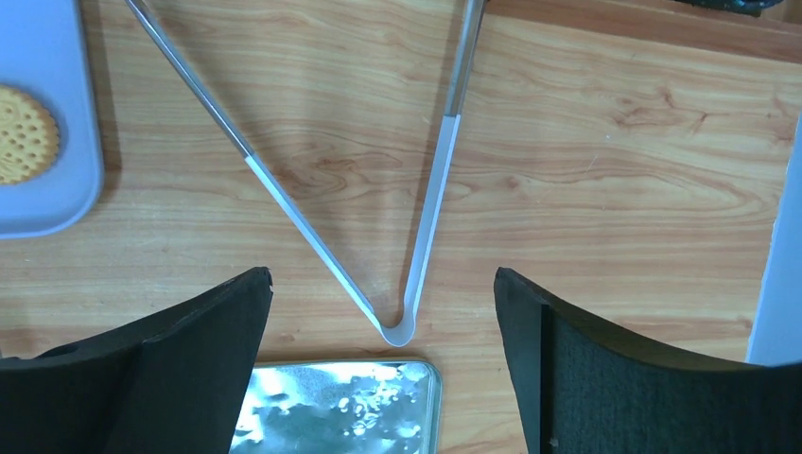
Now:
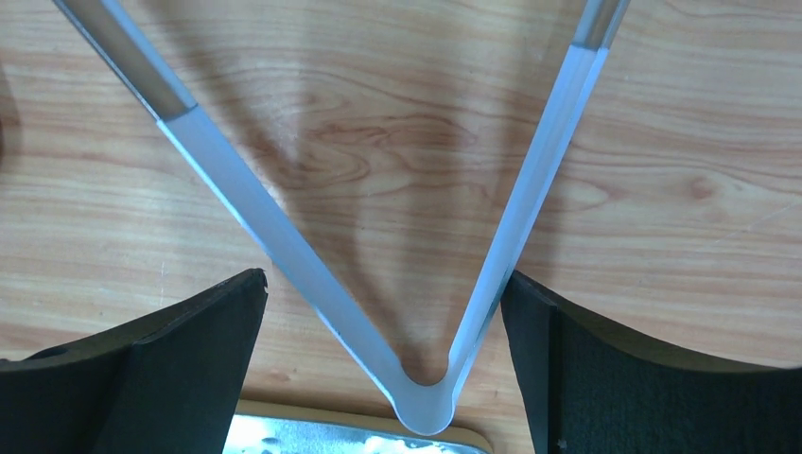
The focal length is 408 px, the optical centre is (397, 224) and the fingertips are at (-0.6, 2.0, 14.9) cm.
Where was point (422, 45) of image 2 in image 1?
[371, 116]
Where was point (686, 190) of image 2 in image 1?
[506, 184]
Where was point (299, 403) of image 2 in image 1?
[301, 356]
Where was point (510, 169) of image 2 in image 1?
[420, 179]
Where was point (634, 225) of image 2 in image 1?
[486, 205]
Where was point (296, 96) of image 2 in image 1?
[304, 145]
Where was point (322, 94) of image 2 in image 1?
[318, 143]
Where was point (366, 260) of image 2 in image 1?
[346, 240]
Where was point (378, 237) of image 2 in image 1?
[352, 225]
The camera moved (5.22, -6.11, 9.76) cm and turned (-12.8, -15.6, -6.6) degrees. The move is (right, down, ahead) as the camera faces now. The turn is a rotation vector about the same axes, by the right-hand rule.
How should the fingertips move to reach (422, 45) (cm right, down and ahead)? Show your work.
Same point in image 1: (371, 116)
Lens distortion: small
Without the rotation = (371, 116) rotated by (12.8, 15.6, 6.6) degrees = (507, 10)
Disparity in x = 507 - 422 = 85 px
Pixels from centre = 507 - 397 = 110 px
Depth = (focal length * move right - pixels from centre * move ahead) / disparity = (408 * 5.22 - 110 * 9.76) / 85 = (2129.76 - 1073.6) / 85 = 1056.16 / 85 = 12.4 cm
Right of the camera = (x - centre x) * depth / focal length = (422 - 397) * 12.4 / 408 = 0.8 cm
Down from the camera = (y - centre y) * depth / focal length = (45 - 224) * 12.4 / 408 = -5.4 cm
From the fingertips = (right, down, depth) - fingertips = (0.8, -5.4, 12.4) - (-0.6, 2.0, 14.9) = (1.4, -7.4, -2.5) cm
Between the fingers? no
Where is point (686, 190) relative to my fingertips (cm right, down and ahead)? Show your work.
Same point in image 1: (506, 184)
Lens distortion: small
Without the rotation = (506, 184) rotated by (12.8, 15.6, 6.6) degrees = (658, 99)
Disparity in y = 99 - 190 = -91 px
Pixels from centre = 99 - 224 = -125 px
Depth = (focal length * move down - pixels from centre * move ahead) / disparity = (408 * (-6.11) - (-125) * 9.76) / (-91) = (-2492.88 - (-1220)) / (-91) = -1272.88 / (-91) = 14.0 cm
Right of the camera = (x - centre x) * depth / focal length = (686 - 397) * 14.0 / 408 = 9.9 cm
Down from the camera = (y - centre y) * depth / focal length = (190 - 224) * 14.0 / 408 = -1.2 cm
From the fingertips = (right, down, depth) - fingertips = (9.9, -1.2, 14.0) - (-0.6, 2.0, 14.9) = (10.5, -3.2, -0.9) cm
Between the fingers? no
